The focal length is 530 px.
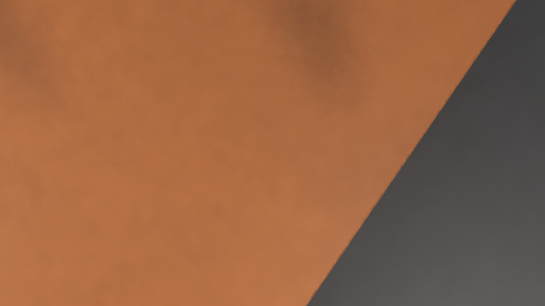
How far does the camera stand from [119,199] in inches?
5.42

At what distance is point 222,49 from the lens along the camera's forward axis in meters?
0.122

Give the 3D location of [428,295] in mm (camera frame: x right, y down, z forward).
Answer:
(67, 61, 218)

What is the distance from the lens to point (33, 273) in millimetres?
148

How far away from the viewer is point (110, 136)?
13.2cm

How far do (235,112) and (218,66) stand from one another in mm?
11

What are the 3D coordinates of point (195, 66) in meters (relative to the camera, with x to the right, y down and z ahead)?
(-0.017, -0.020, 0.124)

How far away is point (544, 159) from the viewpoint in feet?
0.633

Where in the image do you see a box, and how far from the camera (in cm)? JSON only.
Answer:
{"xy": [136, 145], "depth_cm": 13.2}

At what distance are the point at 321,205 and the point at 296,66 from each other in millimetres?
36

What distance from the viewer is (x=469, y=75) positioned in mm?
184

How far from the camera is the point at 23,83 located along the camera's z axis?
12.9 cm

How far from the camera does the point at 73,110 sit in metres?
0.130
